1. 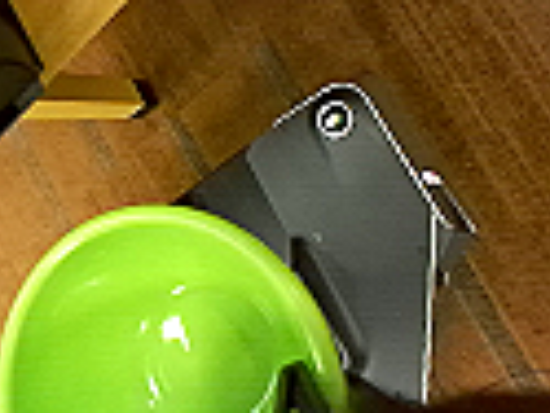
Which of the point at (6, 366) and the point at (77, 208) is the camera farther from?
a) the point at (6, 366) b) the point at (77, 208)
b
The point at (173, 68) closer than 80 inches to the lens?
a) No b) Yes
b
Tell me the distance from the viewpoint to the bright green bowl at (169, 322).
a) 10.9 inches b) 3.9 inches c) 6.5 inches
c
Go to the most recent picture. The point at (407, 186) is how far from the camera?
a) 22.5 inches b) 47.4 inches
a
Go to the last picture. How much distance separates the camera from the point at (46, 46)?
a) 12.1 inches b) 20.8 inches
a
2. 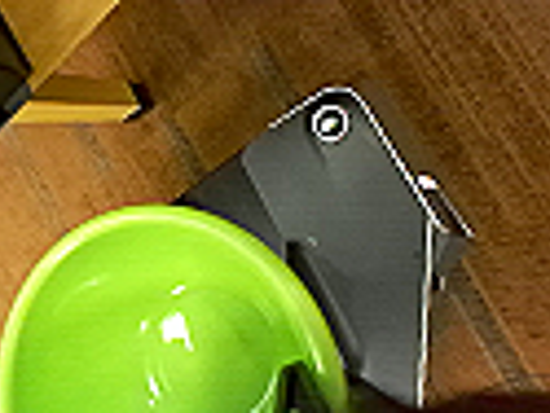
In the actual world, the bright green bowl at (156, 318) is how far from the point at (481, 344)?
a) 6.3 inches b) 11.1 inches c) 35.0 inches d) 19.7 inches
c
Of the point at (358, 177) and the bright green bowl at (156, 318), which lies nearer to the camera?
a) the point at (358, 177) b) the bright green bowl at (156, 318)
b
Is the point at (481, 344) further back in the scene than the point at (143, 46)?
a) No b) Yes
a
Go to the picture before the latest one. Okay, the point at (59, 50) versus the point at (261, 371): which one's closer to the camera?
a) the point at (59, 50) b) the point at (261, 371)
b
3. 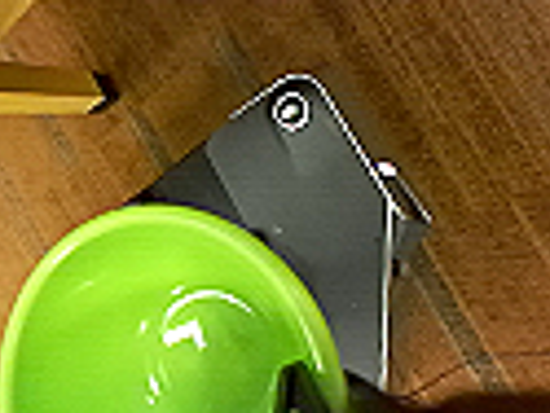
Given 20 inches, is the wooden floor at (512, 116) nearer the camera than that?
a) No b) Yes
a
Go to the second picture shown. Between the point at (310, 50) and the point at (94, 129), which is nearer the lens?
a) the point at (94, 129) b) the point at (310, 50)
b
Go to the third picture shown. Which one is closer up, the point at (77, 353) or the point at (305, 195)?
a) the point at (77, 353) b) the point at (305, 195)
a
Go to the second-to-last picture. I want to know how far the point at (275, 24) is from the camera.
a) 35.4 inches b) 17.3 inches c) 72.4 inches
a
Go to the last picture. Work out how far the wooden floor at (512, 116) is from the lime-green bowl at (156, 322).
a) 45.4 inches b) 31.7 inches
b
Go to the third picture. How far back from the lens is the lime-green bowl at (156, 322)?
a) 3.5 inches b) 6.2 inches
b
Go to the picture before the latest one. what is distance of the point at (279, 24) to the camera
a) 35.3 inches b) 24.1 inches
a
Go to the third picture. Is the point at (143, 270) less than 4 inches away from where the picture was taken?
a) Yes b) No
b
